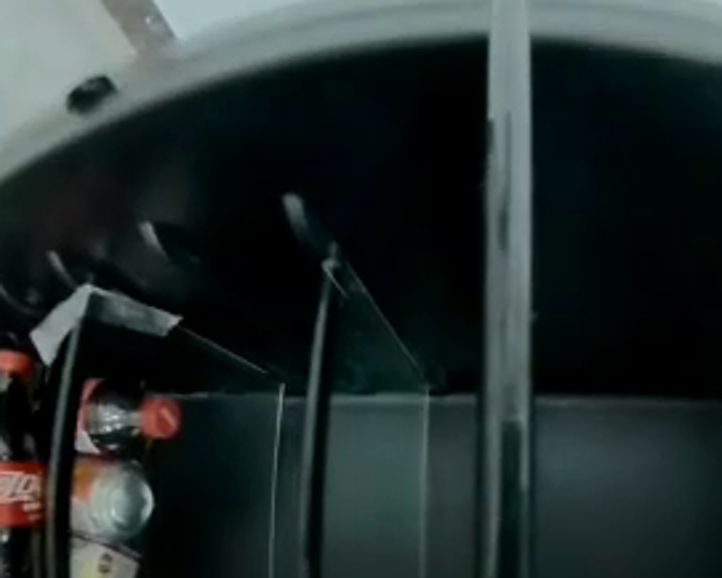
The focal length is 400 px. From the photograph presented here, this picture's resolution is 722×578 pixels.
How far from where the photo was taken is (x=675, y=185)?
0.106 metres

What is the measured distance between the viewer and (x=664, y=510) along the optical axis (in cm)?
24.1

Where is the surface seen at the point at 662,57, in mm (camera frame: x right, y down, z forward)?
(63, -60, 76)

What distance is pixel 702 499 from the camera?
233 mm

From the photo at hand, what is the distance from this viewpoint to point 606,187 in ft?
0.382

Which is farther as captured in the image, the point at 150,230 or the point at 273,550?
the point at 273,550

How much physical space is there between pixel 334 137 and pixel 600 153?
77 mm

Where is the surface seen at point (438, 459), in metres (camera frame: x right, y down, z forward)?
(0.062, 0.146, 0.324)

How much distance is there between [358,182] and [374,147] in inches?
0.66

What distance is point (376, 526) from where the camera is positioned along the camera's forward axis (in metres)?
0.316

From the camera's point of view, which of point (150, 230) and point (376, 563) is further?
point (376, 563)

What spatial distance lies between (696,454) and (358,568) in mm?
334

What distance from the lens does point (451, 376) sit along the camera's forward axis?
30.0cm

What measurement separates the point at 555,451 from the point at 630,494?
3.15 inches

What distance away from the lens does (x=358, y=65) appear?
10.4 centimetres

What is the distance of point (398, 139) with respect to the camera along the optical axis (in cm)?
12.2

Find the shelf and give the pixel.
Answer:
[510, 270]

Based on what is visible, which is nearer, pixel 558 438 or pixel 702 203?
pixel 702 203
